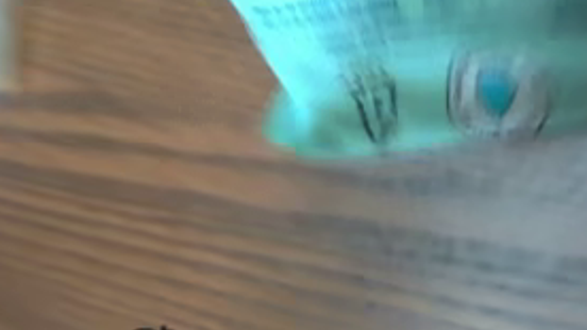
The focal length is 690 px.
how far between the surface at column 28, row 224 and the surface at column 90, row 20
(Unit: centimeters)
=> It's about 8 cm.
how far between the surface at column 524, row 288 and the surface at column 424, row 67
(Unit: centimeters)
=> It's about 5 cm.
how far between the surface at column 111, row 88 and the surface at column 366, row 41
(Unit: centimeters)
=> It's about 6 cm.
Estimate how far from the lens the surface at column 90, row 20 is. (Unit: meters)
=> Maybe 0.13 m.
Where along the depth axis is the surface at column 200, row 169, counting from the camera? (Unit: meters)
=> Depth: 0.14 m.
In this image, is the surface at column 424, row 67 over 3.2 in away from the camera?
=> yes
